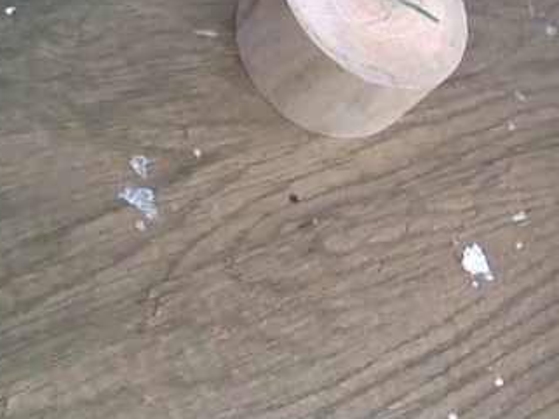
(1) Does the camera see point <343, 218> from a shorter distance than point <188, 362>?
Solution: No.
(2) Taking depth into account, what's the distance between point <190, 80> and point <249, 167>?
Solution: 4.5 centimeters.
(3) Is point <347, 6> at less than 20 centimeters from the camera?
Solution: No.
(4) Tell me the distance from the viewpoint to point <354, 108>.
Solution: 29.4 centimeters.
(5) Compute the depth of point <249, 167> in camera coordinates.
Solution: 29.7 centimeters.
(6) Estimate, in the real 3D scene, the distance from point <427, 58> to point <343, 218>.
Solution: 7.8 centimeters.
(7) For the log: distance between point <354, 108> and point <347, 6>?
Solution: 4.2 centimeters.
